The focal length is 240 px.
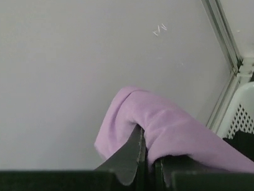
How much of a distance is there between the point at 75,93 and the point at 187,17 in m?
0.320

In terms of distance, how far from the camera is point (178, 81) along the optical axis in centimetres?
54.5

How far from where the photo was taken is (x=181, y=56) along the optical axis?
0.541m

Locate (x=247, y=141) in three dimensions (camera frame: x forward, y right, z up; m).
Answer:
(0.416, 0.218, -0.084)

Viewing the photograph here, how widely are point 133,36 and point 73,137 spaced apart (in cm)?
20.3

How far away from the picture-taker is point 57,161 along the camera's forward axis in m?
0.373

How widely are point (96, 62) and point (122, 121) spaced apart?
26.9 cm

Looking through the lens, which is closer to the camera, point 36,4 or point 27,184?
point 27,184

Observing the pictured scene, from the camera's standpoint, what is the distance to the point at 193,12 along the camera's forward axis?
1.807 ft

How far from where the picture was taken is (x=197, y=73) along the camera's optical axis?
23.29 inches

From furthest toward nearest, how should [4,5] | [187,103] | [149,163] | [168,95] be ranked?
[187,103] → [168,95] → [4,5] → [149,163]

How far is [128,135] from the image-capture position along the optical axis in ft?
0.461

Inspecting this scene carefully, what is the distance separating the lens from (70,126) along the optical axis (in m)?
0.379

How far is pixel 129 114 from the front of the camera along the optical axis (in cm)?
13.4

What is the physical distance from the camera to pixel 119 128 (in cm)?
14.4

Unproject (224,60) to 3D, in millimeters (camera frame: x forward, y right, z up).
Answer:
(680, 284, 101)

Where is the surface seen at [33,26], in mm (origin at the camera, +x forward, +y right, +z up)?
(330, -120, 89)

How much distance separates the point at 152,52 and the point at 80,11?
0.544 ft

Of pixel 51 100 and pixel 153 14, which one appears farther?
pixel 153 14

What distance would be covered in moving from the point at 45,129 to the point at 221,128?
0.313m

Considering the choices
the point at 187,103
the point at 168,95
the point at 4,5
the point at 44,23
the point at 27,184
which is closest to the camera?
the point at 27,184

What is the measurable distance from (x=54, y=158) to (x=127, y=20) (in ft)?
0.837
